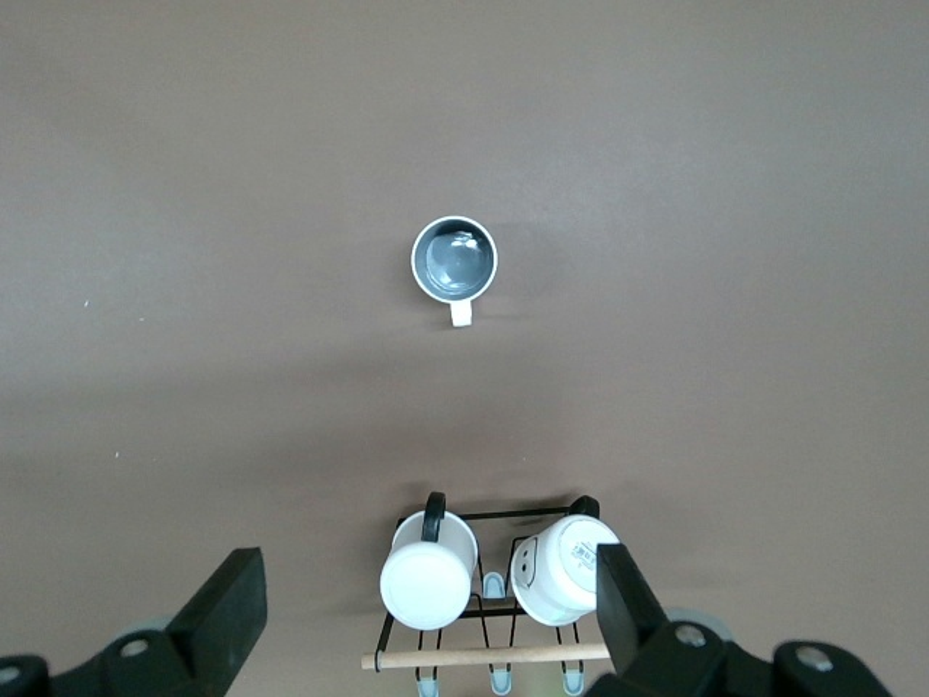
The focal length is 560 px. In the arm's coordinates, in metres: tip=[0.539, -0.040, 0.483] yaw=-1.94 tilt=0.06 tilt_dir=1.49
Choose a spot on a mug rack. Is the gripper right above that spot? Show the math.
Mug rack: pixel (488, 587)
Spot straight below the gripper: (478, 346)
Gap right in the picture: about 0.011 m
Gap up in the picture: about -0.219 m
Picture right, in the arm's axes = (cos(yaw), sin(yaw)) = (cos(-1.94), sin(-1.94)) = (-0.361, -0.933)
Picture up, in the arm's axes = (-sin(yaw), cos(yaw)) = (0.933, -0.361)
Move = gap right * picture right + gap up * picture up = 0.011 * (-0.361, -0.933) + (-0.219) * (0.933, -0.361) = (-0.208, 0.069) m
Target = tip + move = (0.539, -0.040) + (-0.208, 0.069) = (0.331, 0.029) m
Length of the move = sqrt((-0.208)^2 + 0.069^2) = 0.219 m
Lined up (within 0.02 m)? 0.219 >= 0.02, so no
